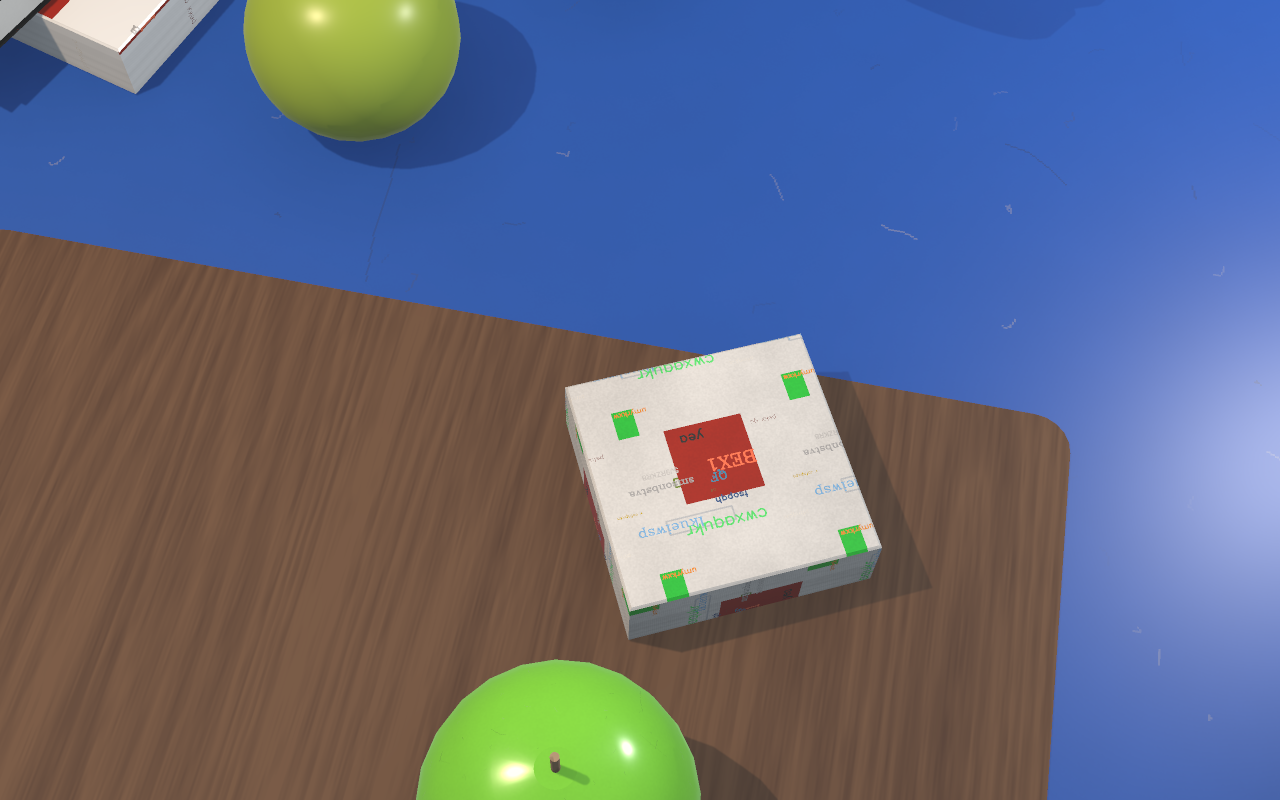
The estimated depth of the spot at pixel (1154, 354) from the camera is 54.5 centimetres.
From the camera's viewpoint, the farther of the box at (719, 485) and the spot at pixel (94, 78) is the spot at pixel (94, 78).
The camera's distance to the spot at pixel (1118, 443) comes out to 52.8 centimetres.
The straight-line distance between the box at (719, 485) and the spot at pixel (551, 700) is 10.6 centimetres.
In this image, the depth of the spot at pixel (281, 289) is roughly 55.0 centimetres.
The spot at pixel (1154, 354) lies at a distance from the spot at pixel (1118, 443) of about 4.0 centimetres.
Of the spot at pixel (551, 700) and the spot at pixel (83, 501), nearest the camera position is the spot at pixel (551, 700).
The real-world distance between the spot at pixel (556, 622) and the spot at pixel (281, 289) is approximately 16.1 centimetres.
